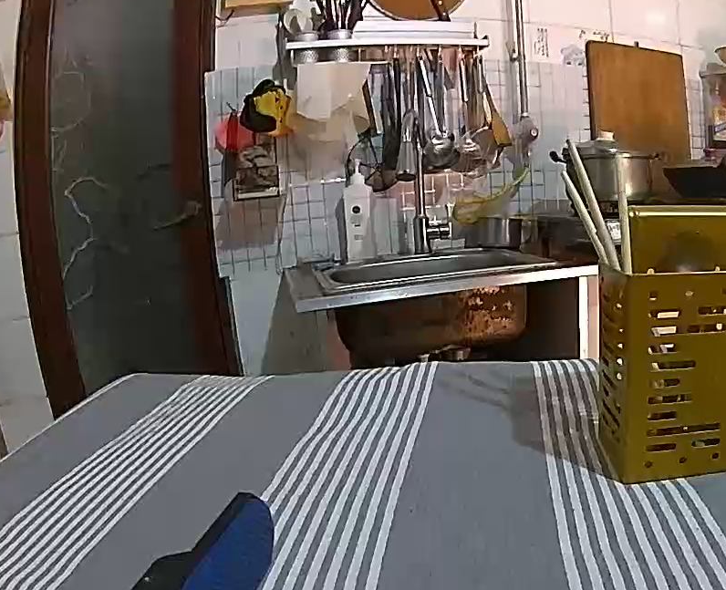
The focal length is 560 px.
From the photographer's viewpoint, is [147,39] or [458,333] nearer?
[458,333]

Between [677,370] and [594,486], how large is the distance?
0.284 feet

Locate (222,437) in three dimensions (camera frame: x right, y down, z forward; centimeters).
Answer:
(-11.8, 11.1, 44.0)

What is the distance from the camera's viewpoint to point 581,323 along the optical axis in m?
1.201

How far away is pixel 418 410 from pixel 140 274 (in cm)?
137.4

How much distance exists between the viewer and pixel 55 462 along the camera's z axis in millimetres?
408

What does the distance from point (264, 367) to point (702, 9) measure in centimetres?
212.5

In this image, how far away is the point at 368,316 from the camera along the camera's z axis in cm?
121.5

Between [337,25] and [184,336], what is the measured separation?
100.2 centimetres

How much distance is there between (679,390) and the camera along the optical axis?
0.945 ft

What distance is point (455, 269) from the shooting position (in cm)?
133.0

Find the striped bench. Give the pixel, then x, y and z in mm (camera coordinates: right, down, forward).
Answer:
(457, 581), at (40, 136, 242)

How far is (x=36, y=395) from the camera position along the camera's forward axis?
1578 mm

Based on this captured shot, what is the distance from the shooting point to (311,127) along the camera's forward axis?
1464 mm

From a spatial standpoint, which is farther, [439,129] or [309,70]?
[439,129]

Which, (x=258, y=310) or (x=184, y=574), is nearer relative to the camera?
(x=184, y=574)

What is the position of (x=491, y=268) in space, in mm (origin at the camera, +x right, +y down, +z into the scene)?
(278, -59, 1207)

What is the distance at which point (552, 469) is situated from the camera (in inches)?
12.98
